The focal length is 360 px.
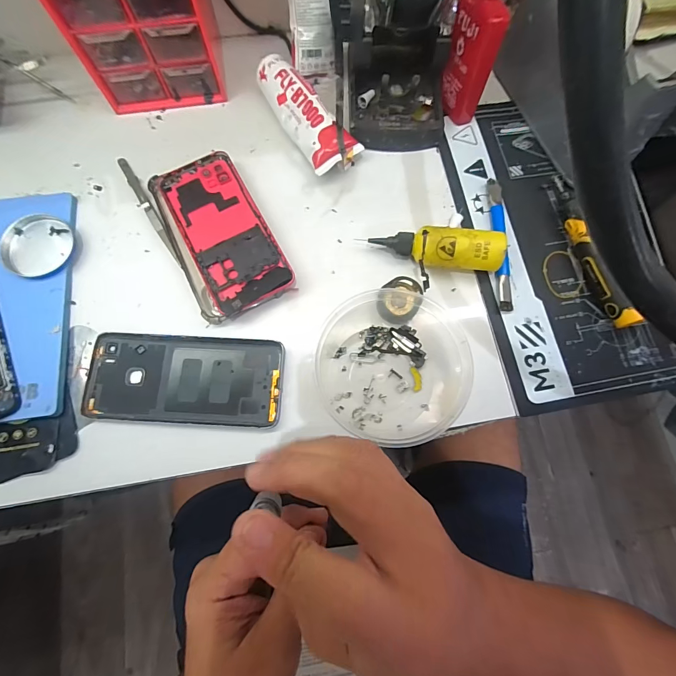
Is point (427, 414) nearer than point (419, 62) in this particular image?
Yes

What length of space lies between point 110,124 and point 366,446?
44.0 centimetres

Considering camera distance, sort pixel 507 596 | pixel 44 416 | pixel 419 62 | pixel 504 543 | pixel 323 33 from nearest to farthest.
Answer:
pixel 507 596 < pixel 44 416 < pixel 323 33 < pixel 419 62 < pixel 504 543

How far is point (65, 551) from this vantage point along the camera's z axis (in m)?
0.93

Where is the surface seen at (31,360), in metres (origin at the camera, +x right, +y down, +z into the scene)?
(-0.265, 0.020, 0.312)

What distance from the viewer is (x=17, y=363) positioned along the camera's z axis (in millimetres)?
309

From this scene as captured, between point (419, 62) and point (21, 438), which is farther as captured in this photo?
point (419, 62)

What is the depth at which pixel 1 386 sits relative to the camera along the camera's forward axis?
0.30m

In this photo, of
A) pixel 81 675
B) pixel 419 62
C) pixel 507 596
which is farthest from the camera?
pixel 81 675

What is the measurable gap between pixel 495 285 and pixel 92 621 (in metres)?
1.24

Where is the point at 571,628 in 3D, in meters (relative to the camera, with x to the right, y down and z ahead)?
(0.138, 0.171, 0.214)

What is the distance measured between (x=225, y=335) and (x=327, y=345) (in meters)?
0.09

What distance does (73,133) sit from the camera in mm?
387

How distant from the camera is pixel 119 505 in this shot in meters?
1.00

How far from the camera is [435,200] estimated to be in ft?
1.25

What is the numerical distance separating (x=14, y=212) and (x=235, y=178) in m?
0.22

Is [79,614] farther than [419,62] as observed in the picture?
Yes

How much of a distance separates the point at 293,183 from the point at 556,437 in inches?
41.89

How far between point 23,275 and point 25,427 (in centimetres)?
13.9

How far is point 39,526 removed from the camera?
0.43 metres

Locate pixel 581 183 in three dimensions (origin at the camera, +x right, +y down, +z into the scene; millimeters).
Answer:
(94, -59, 139)

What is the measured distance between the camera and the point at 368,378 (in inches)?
12.82

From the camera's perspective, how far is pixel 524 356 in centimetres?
33.2
